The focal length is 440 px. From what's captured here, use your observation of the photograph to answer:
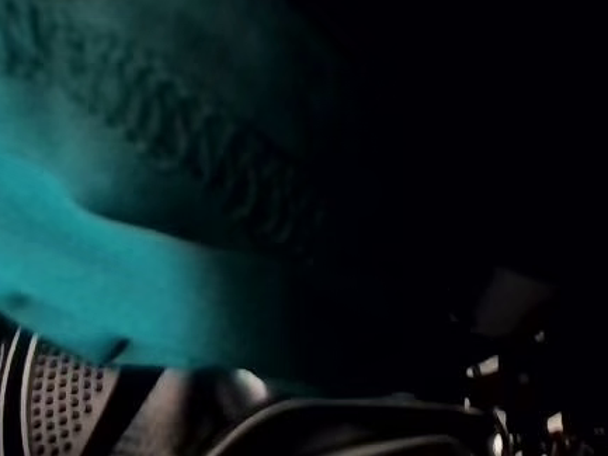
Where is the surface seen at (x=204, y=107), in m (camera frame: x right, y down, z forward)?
(-0.010, -0.012, 0.044)

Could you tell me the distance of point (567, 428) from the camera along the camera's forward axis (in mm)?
111

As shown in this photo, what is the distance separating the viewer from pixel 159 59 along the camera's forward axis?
43 millimetres

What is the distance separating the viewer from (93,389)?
99mm

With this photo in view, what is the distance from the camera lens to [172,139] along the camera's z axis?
0.045m

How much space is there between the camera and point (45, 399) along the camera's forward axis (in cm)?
9.8

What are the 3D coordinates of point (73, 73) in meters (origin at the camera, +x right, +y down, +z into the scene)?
(-0.022, -0.015, 0.043)

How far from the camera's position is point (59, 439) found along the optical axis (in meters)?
0.097

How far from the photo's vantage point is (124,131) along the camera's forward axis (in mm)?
44

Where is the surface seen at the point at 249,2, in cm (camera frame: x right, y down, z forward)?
(-0.5, -2.1, 4.3)

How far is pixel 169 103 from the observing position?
0.044 metres

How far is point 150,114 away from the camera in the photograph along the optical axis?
4.4 cm
